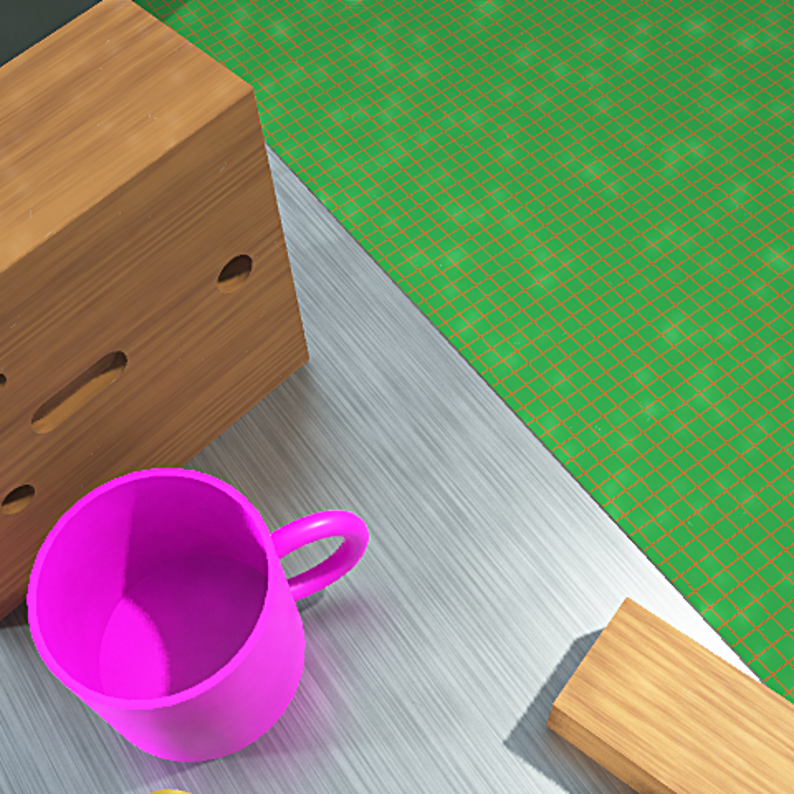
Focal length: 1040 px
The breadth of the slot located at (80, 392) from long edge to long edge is 17 mm.
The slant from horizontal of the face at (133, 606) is 0°.
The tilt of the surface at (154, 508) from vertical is 0°.
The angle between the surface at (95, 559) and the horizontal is 90°.
